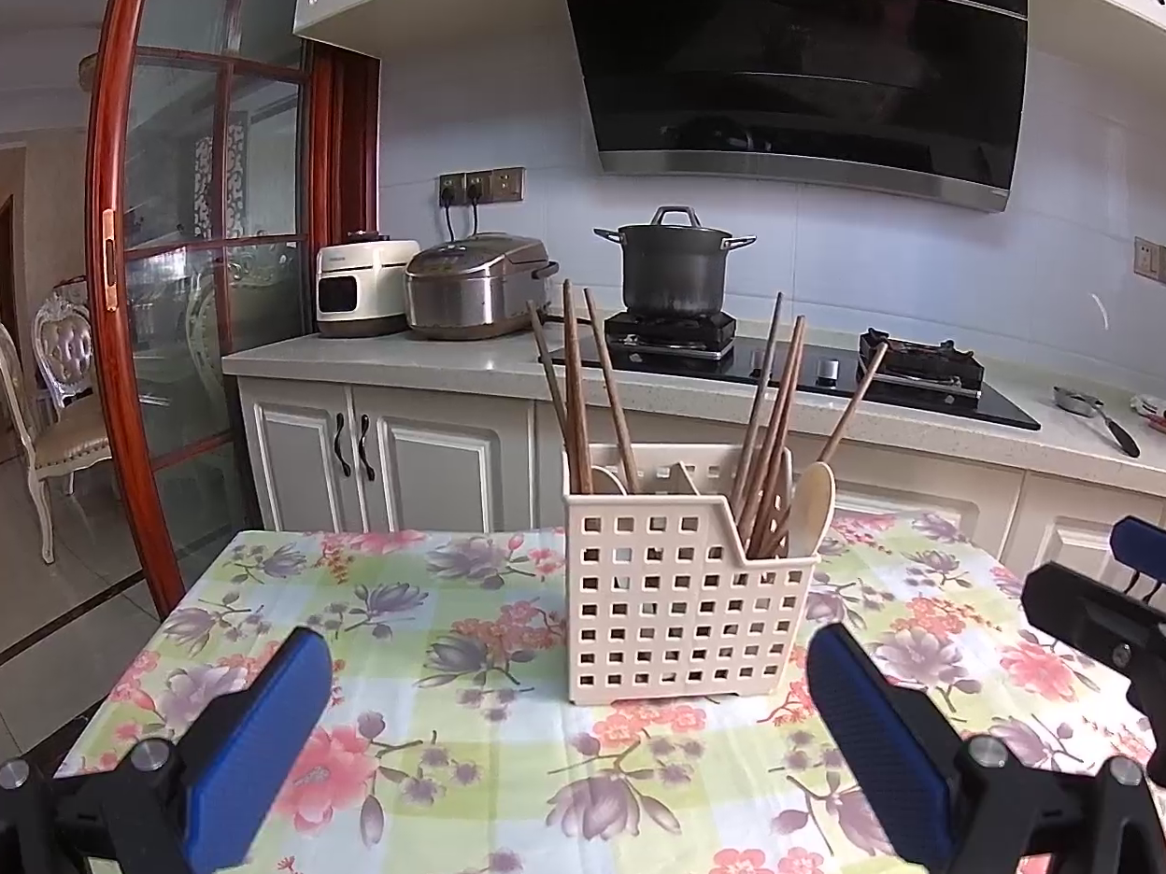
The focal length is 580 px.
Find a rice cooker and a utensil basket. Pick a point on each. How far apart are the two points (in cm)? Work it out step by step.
Rice cooker: at (362, 275), depth ~ 118.4 cm
Utensil basket: at (667, 604), depth ~ 31.5 cm
Offset across the image ~ 73.0 cm
Depth offset = 118.4 - 31.5 = 86.9 cm
Distance = sqrt(offset across the image**2 + depth offset**2) = sqrt(73.0**2 + 86.9**2) = 113.5 cm
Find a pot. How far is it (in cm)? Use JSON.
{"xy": [673, 262], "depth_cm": 93.0}
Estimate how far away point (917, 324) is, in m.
1.096
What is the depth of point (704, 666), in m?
0.334
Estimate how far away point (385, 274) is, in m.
1.203
